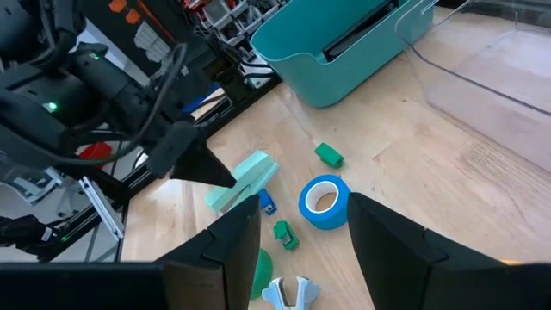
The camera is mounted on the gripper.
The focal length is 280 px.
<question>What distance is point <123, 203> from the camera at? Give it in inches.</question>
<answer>25 inches.</answer>
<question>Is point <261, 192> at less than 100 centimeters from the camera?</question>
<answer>Yes.</answer>
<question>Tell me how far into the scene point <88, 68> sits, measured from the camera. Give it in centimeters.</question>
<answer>26 centimeters.</answer>
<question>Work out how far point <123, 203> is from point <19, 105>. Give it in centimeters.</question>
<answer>48 centimeters.</answer>
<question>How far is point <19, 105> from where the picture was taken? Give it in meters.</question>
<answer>0.21 meters.</answer>
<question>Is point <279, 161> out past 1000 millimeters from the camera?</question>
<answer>No.</answer>
